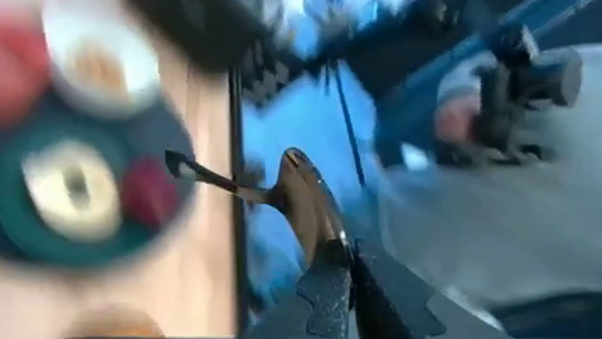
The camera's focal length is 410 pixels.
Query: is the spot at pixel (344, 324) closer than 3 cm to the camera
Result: No
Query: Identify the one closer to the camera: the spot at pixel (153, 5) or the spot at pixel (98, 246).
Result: The spot at pixel (98, 246)
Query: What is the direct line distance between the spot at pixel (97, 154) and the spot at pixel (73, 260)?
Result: 15.4 cm
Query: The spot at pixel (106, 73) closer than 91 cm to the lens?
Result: Yes
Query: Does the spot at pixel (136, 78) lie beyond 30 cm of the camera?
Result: Yes
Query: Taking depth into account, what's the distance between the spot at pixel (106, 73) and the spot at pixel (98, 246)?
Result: 27.3 cm
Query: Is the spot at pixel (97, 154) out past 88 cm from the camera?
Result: No
